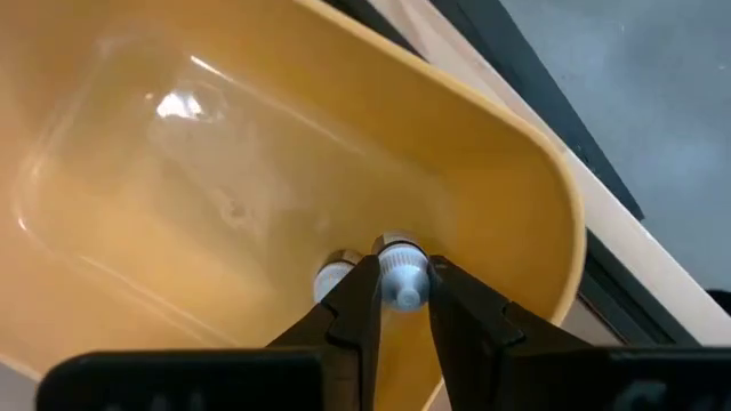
Question: Work out how far the white-capped bottle near 401,274 is from the camera's viewpoint. (Unit: meters) Just the number.
Answer: 0.099

Question: Let me know the depth of point 486,306. (Unit: meters) Just the number.
Answer: 0.072

Question: I wonder if point 651,392 is further away from the camera than point 6,325. Return a boolean.
Answer: false

Question: So how far away from us is point 685,279 in this picture (meters)? Just the number.
Answer: 0.167

